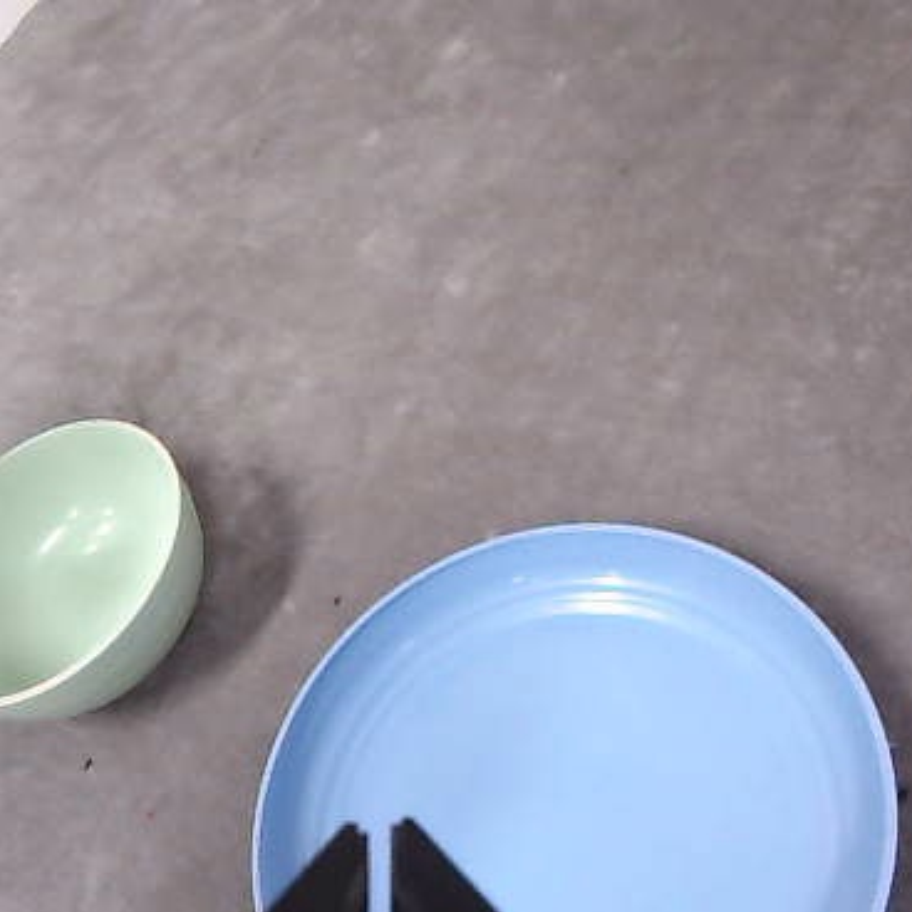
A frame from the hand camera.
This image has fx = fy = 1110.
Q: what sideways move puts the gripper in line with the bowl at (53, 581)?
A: left by 14.6cm
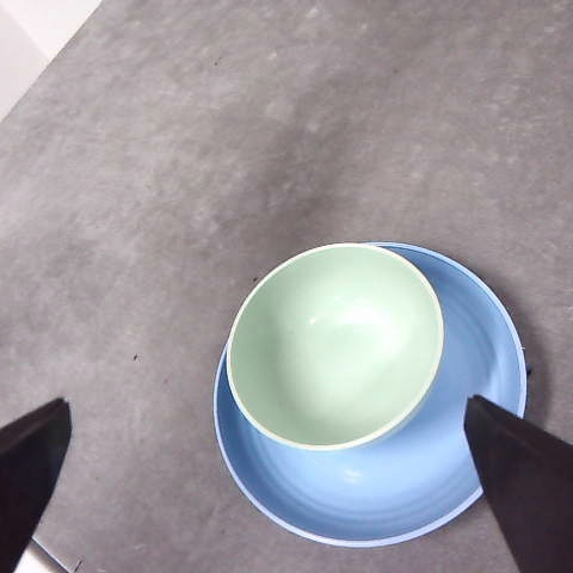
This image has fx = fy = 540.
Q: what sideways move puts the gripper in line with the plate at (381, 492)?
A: right by 6.7cm
